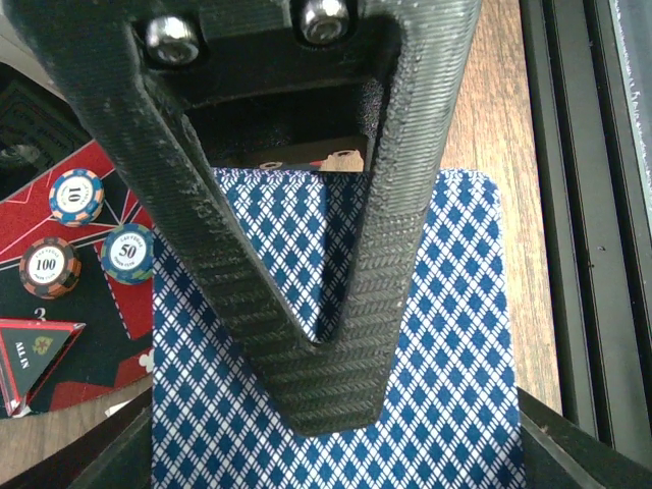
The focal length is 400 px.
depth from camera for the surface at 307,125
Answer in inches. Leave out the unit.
3.8

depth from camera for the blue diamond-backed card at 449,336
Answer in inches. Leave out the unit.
2.7

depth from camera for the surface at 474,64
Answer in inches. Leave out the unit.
11.6

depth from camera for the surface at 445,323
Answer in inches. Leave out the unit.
2.7

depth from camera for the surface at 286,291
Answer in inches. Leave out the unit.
2.8

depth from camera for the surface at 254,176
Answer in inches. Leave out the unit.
2.9

